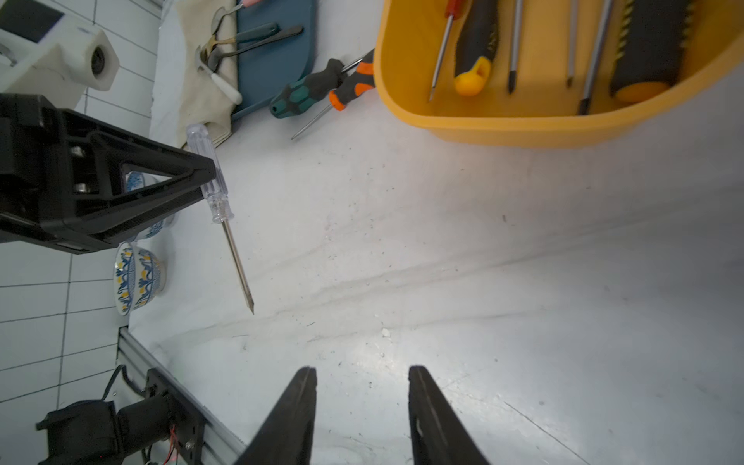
Could you tell me how far to the left or right the yellow box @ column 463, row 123 is from the fingers? Measure in metres. Answer in JSON. Use signs: + is right.
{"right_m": 0.053}
how far ahead along the gripper direction is the yellow box
Measure in metres. Answer in JSON.
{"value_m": 0.084}
Where do I need to move, side to side and up and down, to be pointing at the blue tray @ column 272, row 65? Measure in metres. Answer in JSON. Positive means right and up.
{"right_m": -0.119, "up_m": 0.119}
How far ahead, along the approach direction, is the blue tray from the gripper fingers? Measure in metres. Answer in JSON.
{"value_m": 0.333}
How far above or below the gripper's pointing line is the yellow box in the wrist camera image? Measure in metres. Answer in JSON. Positive means up.
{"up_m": 0.075}
